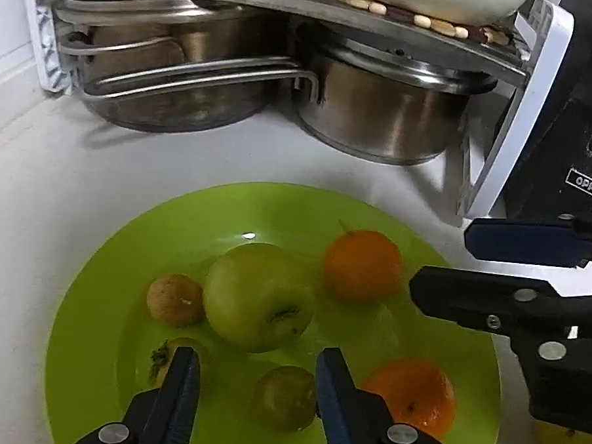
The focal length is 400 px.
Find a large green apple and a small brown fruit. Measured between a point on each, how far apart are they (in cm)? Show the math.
Large green apple: at (258, 298), depth ≈ 16.3 cm
Small brown fruit: at (175, 300), depth ≈ 18.0 cm
Offset across the image ≈ 3.8 cm
Depth offset = 18.0 - 16.3 = 1.7 cm
Total distance = √(offset across the image² + depth offset²) = √(3.8² + 1.7²) = 4.2 cm
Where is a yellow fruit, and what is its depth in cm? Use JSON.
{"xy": [567, 442], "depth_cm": 14.1}
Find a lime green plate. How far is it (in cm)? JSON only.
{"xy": [105, 336], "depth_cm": 18.2}
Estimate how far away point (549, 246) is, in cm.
13.1
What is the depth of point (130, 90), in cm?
22.6
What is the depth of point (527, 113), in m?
0.181
